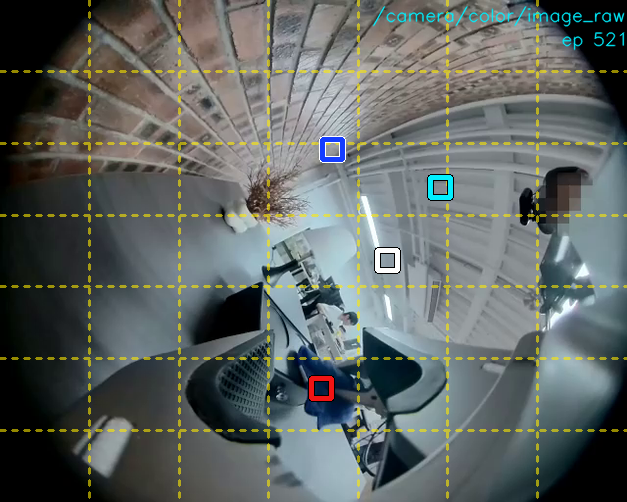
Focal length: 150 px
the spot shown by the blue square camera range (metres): 1.667
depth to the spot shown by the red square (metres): 0.221
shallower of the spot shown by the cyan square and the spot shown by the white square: spot shown by the cyan square
